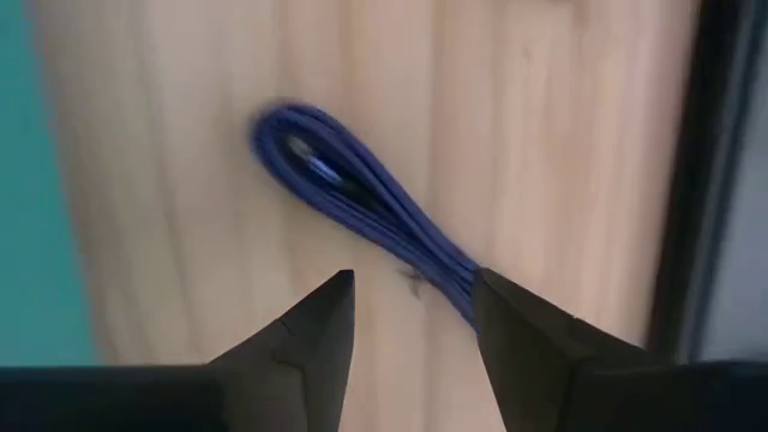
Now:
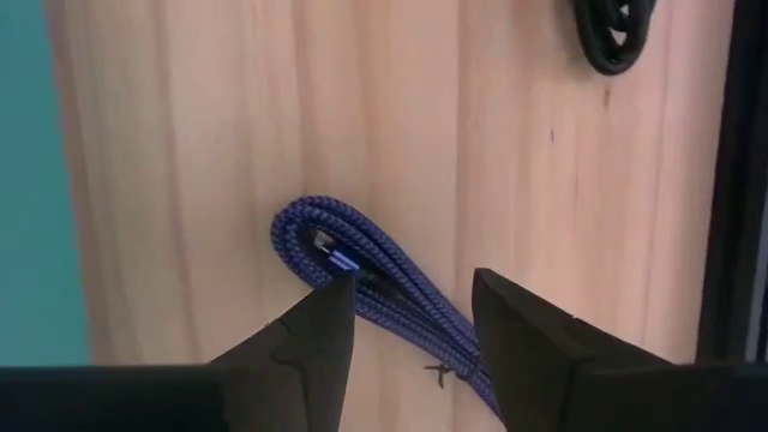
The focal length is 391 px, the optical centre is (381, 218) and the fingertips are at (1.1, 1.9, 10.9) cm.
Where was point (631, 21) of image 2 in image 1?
out of view
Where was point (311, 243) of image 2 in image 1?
[290, 148]
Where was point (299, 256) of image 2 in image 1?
[281, 164]
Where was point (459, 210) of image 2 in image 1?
[432, 127]
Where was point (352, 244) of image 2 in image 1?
[333, 155]
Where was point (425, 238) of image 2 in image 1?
[400, 152]
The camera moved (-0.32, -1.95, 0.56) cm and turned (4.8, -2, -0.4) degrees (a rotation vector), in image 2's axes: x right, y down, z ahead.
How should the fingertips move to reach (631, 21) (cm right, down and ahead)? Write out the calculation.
Match in image 1: out of view, so can't triangulate
Estimated depth: about 13.5 cm
Right of the camera: about 8.8 cm
Down from the camera: about -6.9 cm
Offset = (right, down, depth) - fingertips = (8.8, -6.9, 13.5) - (1.1, 1.9, 10.9) = (7.7, -8.8, 2.6) cm
Between the fingers? no
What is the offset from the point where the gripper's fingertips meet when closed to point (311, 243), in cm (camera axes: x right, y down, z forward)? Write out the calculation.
Match in image 1: (290, 148)
Lens distortion: small
With the camera's turn undone = (290, 148) rotated by (-4.8, 2, 0.4) degrees = (306, 181)
Disparity in y = 181 - 243 = -62 px
Pixels from centre = 181 - 218 = -37 px
Depth = (focal length * move down - pixels from centre * move ahead) / disparity = (391 * (-1.95) - (-37) * 0.56) / (-62) = (-762.45 - (-20.72)) / (-62) = -741.73 / (-62) = 12.0 cm
Right of the camera = (x - centre x) * depth / focal length = (311 - 381) * 12.0 / 391 = -2.1 cm
Down from the camera = (y - centre y) * depth / focal length = (243 - 218) * 12.0 / 391 = 0.8 cm
Offset = (right, down, depth) - fingertips = (-2.1, 0.8, 12.0) - (1.1, 1.9, 10.9) = (-3.2, -1.1, 1.1) cm
Between the fingers? maybe
